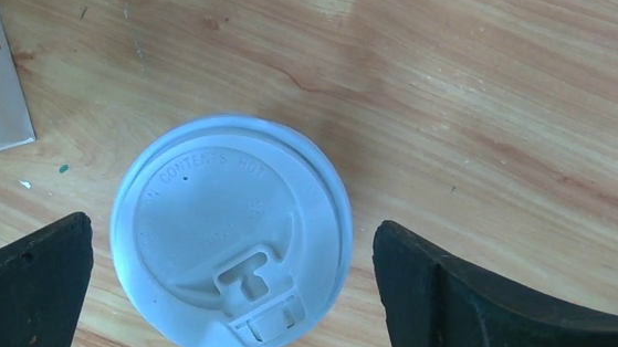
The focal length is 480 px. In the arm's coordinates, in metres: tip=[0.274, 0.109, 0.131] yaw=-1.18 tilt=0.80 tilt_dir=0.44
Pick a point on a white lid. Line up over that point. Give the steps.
White lid: pixel (230, 227)
Where the gripper would land: (231, 225)
Error right in the picture ~ 0.000 m
Error up in the picture ~ 0.000 m
Picture right, in the arm's axes = (cos(yaw), sin(yaw)) = (cos(-1.18), sin(-1.18)) = (0.381, -0.925)
Picture up, in the arm's axes = (-sin(yaw), cos(yaw)) = (0.925, 0.381)
Move = error right * picture right + error up * picture up = 0.000 * (0.381, -0.925) + 0.000 * (0.925, 0.381) = (0.000, 0.000) m
Target = tip + move = (0.274, 0.109) + (0.000, 0.000) = (0.274, 0.109) m
Distance to move = sqrt(0.000**2 + 0.000**2) = 0.000 m
Lined up before moving (within 0.02 m)? 0.000 < 0.02, so yes
